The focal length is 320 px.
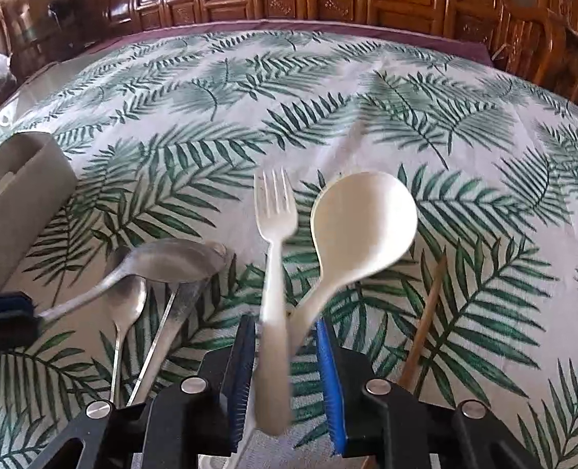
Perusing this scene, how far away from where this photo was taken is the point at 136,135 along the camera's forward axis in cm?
27.2

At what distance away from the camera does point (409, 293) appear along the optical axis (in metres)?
0.150

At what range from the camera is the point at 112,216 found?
20.1 centimetres

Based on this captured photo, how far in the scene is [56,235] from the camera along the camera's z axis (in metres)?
0.195

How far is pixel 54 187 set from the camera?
7.95 inches

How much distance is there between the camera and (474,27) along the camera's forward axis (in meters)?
0.725

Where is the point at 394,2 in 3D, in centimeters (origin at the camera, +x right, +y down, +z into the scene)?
(35.1, -77.6, 79.4)

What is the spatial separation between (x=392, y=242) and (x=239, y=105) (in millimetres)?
210

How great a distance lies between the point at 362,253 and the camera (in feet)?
0.497

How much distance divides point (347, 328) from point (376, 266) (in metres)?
0.032

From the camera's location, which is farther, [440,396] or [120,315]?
[120,315]

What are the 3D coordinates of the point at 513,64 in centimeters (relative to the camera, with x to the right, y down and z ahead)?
(55.6, -43.0, 54.8)

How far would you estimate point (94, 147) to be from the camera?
269 millimetres

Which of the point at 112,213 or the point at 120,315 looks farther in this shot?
the point at 112,213

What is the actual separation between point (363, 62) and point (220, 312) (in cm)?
34.8

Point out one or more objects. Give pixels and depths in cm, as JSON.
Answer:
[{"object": "cream plastic fork", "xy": [275, 271], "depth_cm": 14.0}, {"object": "cream rice paddle", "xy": [360, 230], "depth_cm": 15.7}]

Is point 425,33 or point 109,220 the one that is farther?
point 425,33

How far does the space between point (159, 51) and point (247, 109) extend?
34.9 cm
